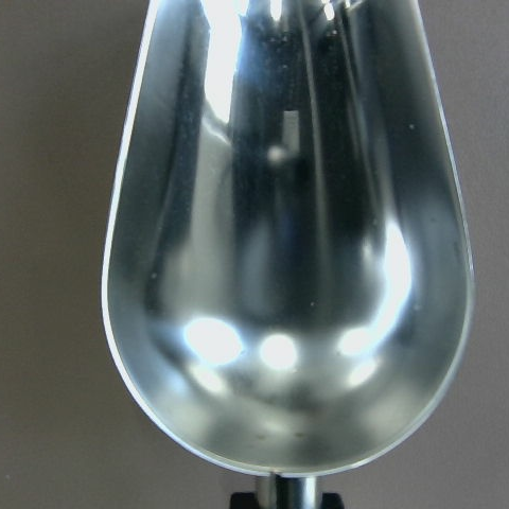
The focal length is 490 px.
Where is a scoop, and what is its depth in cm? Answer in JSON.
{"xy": [287, 269], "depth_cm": 14.7}
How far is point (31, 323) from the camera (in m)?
0.185
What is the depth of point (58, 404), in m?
0.189
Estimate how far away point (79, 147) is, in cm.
17.4
